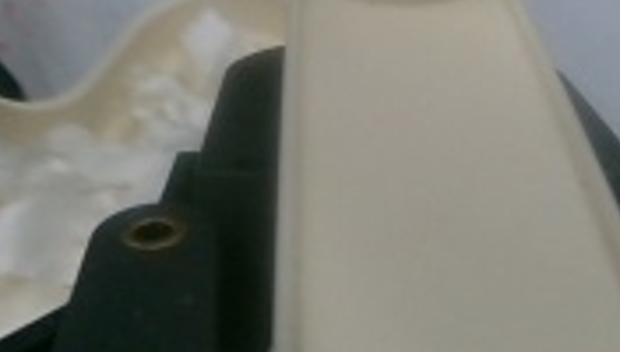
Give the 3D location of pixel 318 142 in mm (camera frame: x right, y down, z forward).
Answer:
(1, -4, 84)

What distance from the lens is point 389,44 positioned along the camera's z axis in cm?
9.5

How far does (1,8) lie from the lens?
0.27 m

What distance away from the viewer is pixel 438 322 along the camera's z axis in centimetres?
6.8

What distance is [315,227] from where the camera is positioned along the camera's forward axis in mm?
76

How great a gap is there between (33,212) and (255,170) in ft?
0.42

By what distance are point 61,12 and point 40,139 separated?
80 mm

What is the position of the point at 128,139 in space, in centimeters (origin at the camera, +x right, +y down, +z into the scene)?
(-5.0, -1.1, 21.4)

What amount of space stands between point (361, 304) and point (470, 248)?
0.01 metres

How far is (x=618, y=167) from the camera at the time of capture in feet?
0.27

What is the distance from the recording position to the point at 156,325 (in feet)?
0.21

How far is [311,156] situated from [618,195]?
3.2 centimetres

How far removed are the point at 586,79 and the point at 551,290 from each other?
182 millimetres

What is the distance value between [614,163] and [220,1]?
0.558 feet

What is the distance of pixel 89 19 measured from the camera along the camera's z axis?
26.4 centimetres

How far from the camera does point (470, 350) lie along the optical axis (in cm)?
6.6

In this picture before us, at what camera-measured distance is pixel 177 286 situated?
0.219 feet

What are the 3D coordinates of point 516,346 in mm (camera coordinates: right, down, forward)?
(17, 14, 66)
